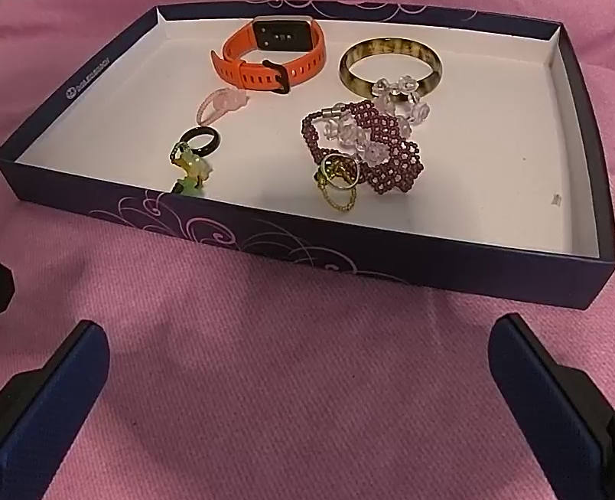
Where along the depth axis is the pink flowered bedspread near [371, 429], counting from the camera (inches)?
5.7 in.

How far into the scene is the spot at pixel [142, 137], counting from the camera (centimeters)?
25.2 cm.

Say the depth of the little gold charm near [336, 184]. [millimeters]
210 mm.

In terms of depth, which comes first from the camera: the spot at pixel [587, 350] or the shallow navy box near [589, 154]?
The spot at pixel [587, 350].

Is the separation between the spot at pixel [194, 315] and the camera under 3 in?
Nope.

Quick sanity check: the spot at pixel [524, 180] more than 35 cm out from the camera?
Nope.

